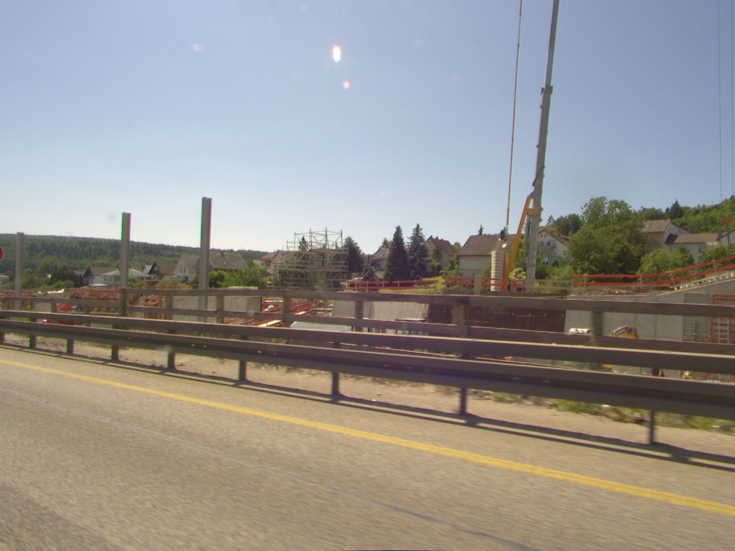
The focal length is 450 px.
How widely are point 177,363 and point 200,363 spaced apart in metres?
0.46

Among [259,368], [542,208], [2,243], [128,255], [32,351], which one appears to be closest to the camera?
[259,368]

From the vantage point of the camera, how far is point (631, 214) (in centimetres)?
7285

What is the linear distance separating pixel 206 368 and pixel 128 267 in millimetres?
11975

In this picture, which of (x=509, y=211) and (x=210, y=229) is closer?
(x=210, y=229)

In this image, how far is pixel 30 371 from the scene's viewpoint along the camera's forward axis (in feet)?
27.9

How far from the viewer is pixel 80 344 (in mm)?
12124

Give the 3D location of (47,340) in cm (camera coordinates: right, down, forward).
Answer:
(-876, 170, 1280)

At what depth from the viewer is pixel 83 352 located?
10718 mm

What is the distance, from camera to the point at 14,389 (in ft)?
23.2

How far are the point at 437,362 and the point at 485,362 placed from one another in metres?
0.80

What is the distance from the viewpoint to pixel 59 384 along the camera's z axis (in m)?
7.39

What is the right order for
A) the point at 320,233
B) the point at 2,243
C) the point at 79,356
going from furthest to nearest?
1. the point at 320,233
2. the point at 2,243
3. the point at 79,356

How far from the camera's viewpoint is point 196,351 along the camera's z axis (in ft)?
25.7

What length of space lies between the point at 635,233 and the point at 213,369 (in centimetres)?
7229

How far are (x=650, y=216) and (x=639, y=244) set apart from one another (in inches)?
428

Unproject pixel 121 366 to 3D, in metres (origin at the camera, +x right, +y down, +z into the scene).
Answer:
(-4.73, 1.69, 8.90)

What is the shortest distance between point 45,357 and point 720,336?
95.4 ft

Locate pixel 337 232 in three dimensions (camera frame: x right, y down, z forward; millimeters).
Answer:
(-3295, -4617, 50785)

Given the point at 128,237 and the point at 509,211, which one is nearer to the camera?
the point at 128,237

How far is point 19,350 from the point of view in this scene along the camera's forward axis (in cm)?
1139

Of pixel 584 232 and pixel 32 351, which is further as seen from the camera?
pixel 584 232

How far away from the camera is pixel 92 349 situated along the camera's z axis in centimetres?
1131
